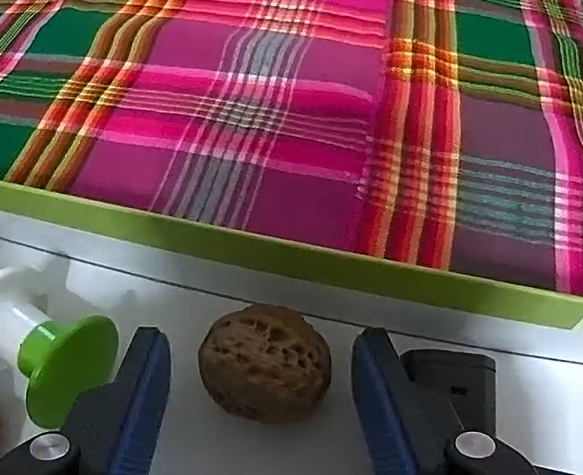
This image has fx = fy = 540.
**Question:** depth of the spot at pixel 461,306
Report lengths in centimetres.
**Answer:** approx. 13 centimetres

**Question:** How far does the camera sit from the spot at pixel 501,33 in centimetres?
**Answer:** approx. 22 centimetres

**Question:** How much further away from here is the spot at pixel 453,70 than the spot at pixel 255,325 in centimetres?
**Answer:** approx. 9 centimetres

**Question:** depth from camera for the spot at pixel 271,26
Report lengths in centimetres.
**Answer:** approx. 22 centimetres

**Question:** Depth reading at the spot at pixel 472,47 in centimetres?
**Answer:** approx. 22 centimetres

**Question:** What's the distance from my viewpoint to the spot at pixel 515,78 in centimetres?
**Answer:** approx. 21 centimetres

**Question:** Straight-line distance, the spot at pixel 271,26 to the spot at pixel 255,325 in centimetres?
**Answer:** approx. 15 centimetres

